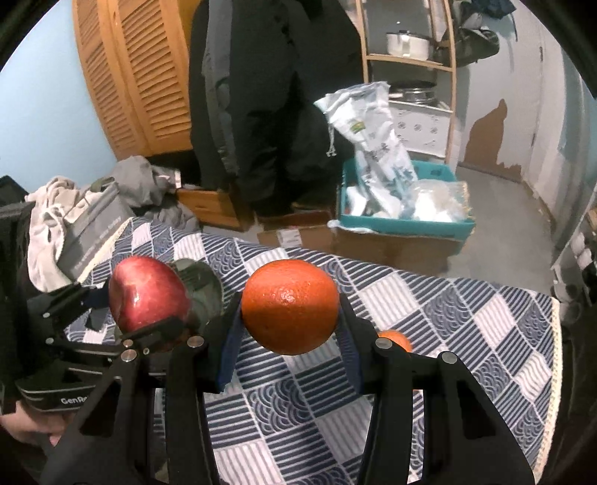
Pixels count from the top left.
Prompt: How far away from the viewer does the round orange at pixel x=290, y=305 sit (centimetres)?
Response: 9.6

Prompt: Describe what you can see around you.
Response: A gripper is holding an orange fruit above a table covered with a blue-and-white patterned cloth, and a dark red fruit is visible to the left beside another black gripper. Behind the table there are dark clothes hanging up, a teal bin holding plastic bags, and a shelf with pots on it. Louvered wooden doors stand against a light blue wall at the upper left.

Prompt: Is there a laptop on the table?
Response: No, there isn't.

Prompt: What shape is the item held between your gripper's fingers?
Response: It is round, like a ball.

